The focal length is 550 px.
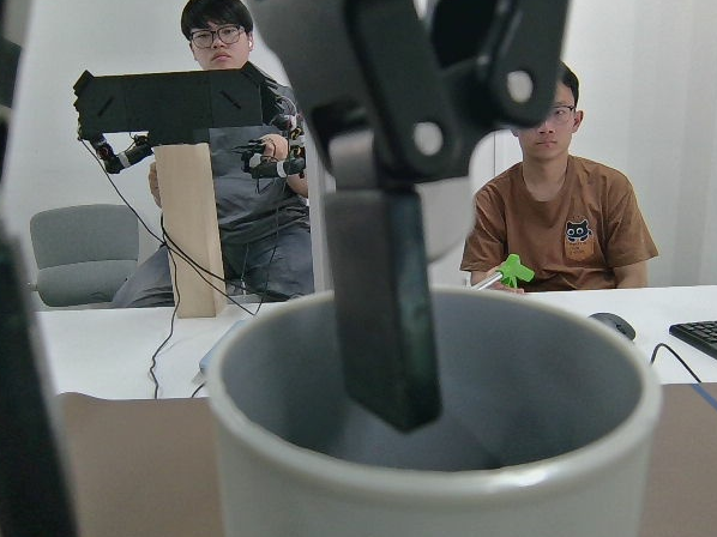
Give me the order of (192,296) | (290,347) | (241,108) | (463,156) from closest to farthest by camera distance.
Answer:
(463,156), (290,347), (241,108), (192,296)

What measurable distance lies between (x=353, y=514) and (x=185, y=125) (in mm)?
1226

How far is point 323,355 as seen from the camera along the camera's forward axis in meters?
0.14

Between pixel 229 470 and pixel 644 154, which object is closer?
pixel 229 470

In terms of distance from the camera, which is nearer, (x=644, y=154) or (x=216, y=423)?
(x=216, y=423)

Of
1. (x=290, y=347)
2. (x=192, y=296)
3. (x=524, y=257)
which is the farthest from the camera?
(x=524, y=257)

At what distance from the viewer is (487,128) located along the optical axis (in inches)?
3.93

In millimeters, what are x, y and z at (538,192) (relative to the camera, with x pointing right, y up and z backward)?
(513, 217, -1566)

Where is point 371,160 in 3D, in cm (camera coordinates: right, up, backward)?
(0.2, 1.8, -9.1)

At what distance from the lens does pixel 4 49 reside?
0.09m

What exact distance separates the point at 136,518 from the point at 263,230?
120.4 centimetres

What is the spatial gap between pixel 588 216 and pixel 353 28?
1579 mm

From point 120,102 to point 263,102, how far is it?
31.0cm

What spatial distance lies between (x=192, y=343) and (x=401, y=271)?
111.7cm

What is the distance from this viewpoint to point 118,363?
1.07 meters

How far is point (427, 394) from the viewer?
0.10 m

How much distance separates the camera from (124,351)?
1120 mm

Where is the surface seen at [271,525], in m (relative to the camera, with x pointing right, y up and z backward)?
(-0.014, -0.041, -0.088)

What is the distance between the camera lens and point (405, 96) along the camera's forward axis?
0.09 meters

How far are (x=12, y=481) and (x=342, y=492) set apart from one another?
5.4 cm

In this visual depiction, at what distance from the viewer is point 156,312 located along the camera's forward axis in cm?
135.4

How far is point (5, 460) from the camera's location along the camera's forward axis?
88 mm

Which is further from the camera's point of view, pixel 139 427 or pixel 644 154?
pixel 644 154
